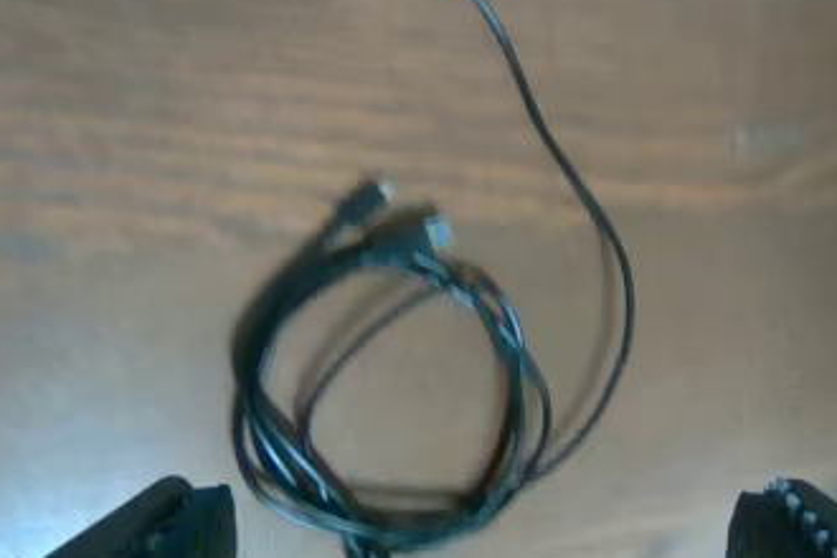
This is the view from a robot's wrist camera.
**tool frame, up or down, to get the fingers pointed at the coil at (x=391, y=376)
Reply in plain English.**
Shift down.

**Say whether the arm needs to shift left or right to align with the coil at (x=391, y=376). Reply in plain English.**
My answer: left.

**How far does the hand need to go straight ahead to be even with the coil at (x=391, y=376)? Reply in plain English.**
24.3 cm along the approach axis.

